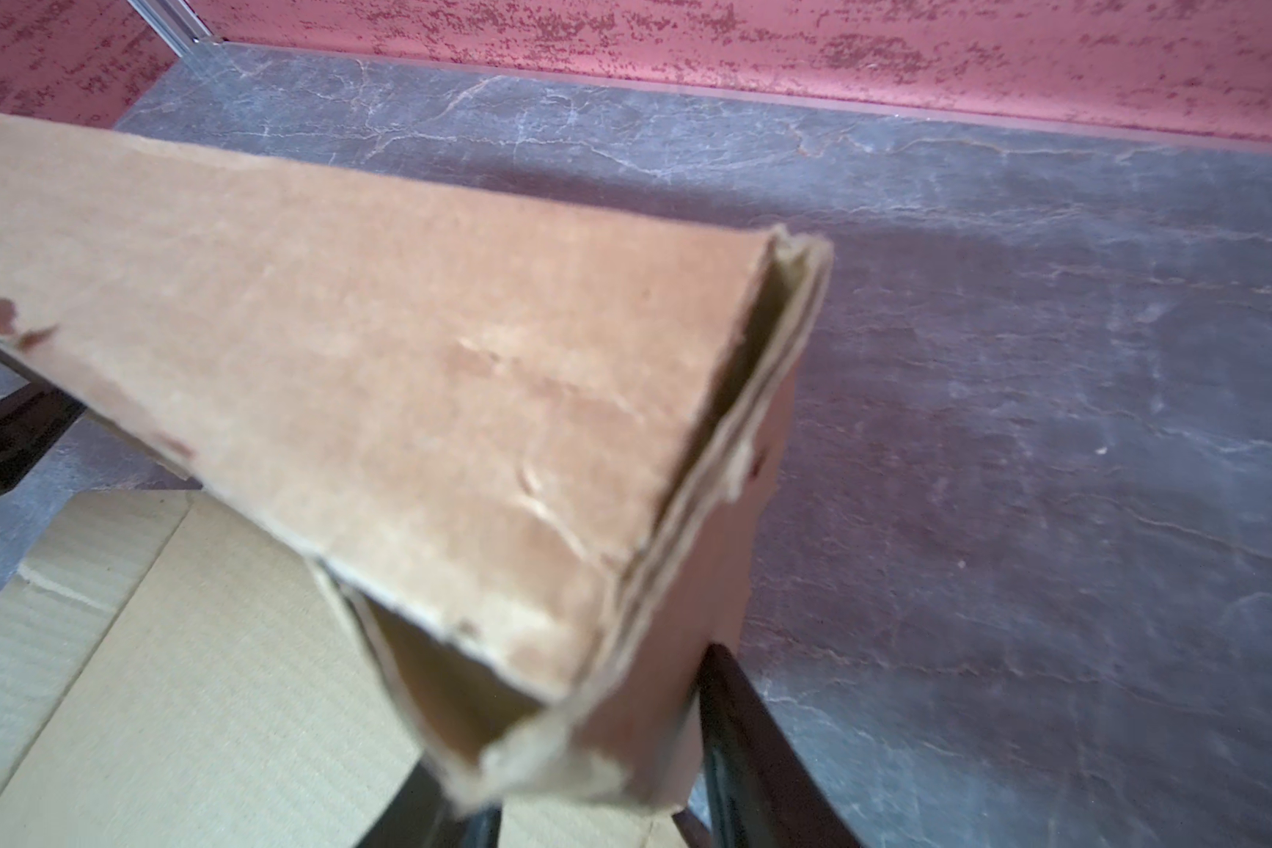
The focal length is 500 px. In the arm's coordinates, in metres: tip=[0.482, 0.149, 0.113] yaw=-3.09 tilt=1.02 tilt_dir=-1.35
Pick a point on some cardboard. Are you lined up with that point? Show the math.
Cardboard: at (467, 384)
Spot straight below the gripper: (663, 688)
Error right in the picture ≈ -0.002 m
Error up in the picture ≈ 0.028 m
Picture right, in the arm's axes = (cos(yaw), sin(yaw)) = (cos(-3.09), sin(-3.09)) = (-0.999, -0.052)
Picture up, in the arm's axes = (-sin(yaw), cos(yaw)) = (0.052, -0.999)
Move = error right × picture right + error up × picture up = -0.002 × (-0.999, -0.052) + 0.028 × (0.052, -0.999) = (0.003, -0.028) m
Goal = tip + move = (0.482, 0.149) + (0.003, -0.028) = (0.485, 0.121) m
Distance to move = √(0.003² + (-0.028)²) = 0.028 m
Lined up (within 0.02 m)? 0.028 ≥ 0.02, so no
